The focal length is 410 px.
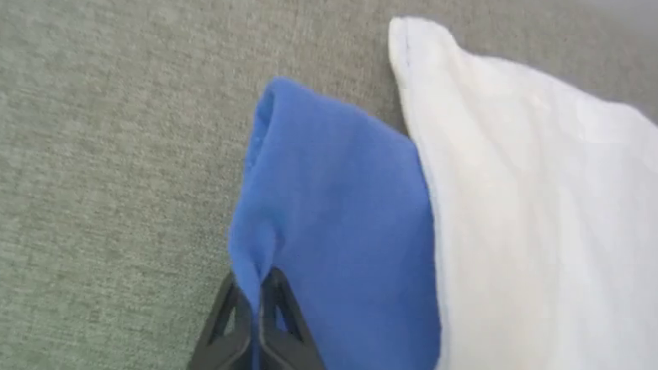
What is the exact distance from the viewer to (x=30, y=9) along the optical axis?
0.372 ft

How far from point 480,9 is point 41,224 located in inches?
7.33

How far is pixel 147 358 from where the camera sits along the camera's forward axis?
0.099 m

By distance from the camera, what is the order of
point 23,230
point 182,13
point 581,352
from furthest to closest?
point 581,352, point 182,13, point 23,230

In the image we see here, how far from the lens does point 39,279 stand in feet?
0.315

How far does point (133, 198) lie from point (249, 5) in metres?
0.078

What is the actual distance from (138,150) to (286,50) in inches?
2.45

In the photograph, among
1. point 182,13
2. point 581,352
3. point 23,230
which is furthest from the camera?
point 581,352

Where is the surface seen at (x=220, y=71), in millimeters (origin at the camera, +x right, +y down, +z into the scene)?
(-34, -36, 130)

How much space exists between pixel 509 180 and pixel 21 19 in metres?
0.172

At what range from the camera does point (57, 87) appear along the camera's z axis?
110 millimetres

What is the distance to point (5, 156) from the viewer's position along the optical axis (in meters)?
0.101

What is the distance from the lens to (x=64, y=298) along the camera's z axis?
0.097 meters

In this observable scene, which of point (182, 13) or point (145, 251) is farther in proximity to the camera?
point (182, 13)

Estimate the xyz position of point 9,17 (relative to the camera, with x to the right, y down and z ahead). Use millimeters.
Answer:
(-93, -50, 111)

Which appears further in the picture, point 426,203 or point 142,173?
point 426,203

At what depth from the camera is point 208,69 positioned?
12.8cm

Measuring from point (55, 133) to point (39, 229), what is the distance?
27mm

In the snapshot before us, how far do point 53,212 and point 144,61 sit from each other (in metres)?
0.051

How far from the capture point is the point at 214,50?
5.15 inches

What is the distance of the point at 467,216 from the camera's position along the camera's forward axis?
154 mm

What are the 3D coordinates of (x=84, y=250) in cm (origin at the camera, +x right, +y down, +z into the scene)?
(-6.5, 1.7, 10.1)

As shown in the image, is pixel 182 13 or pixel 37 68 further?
pixel 182 13
